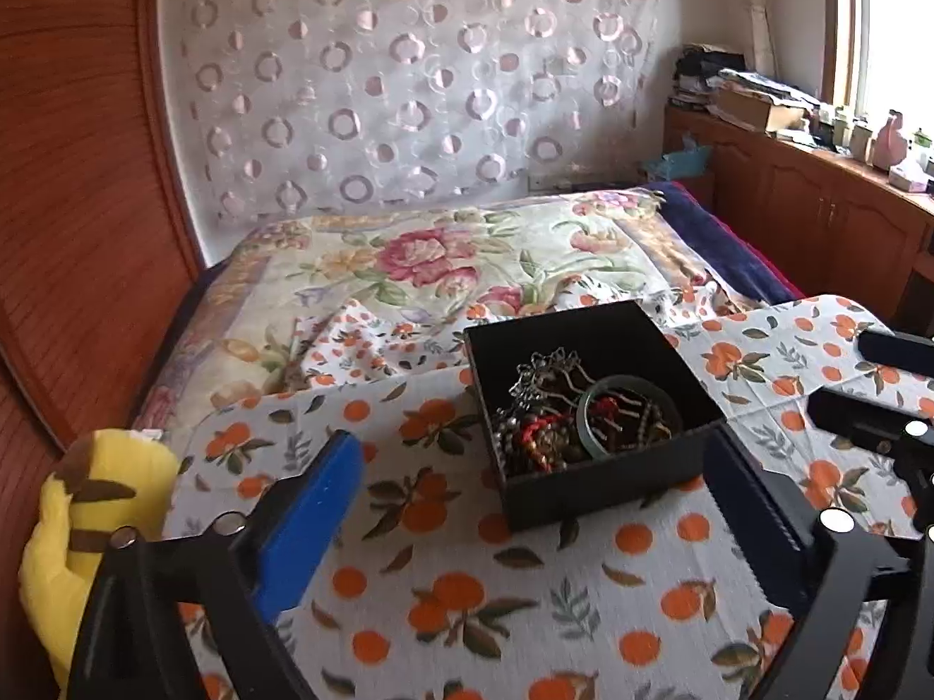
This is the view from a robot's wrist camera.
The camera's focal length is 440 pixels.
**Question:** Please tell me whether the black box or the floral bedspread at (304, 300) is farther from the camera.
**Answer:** floral bedspread

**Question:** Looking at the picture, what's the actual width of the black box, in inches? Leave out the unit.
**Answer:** 5.5

